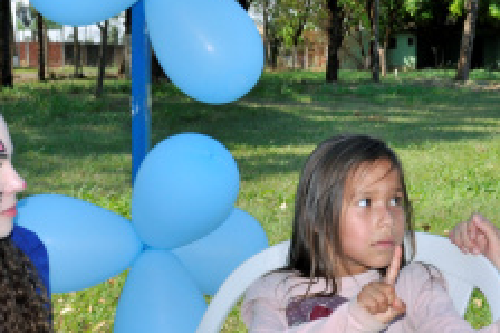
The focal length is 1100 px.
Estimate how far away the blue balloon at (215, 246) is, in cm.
375.8
